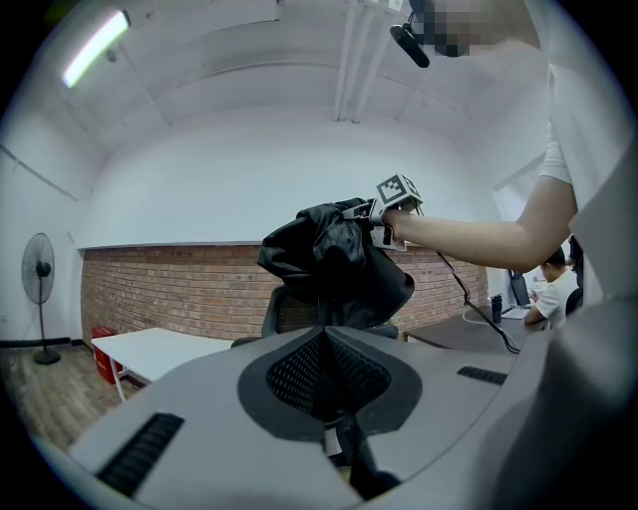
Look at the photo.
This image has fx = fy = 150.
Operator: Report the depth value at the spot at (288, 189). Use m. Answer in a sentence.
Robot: The spot at (288, 189) has a depth from the camera of 1.031 m.
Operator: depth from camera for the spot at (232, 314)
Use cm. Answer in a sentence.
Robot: Measured from the camera, the spot at (232, 314) is 90.6 cm away.
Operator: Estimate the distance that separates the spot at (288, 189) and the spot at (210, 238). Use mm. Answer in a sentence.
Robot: The actual distance between the spot at (288, 189) and the spot at (210, 238) is close to 649 mm.
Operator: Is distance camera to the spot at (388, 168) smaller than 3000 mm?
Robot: yes
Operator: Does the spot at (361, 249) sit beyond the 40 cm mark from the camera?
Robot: no
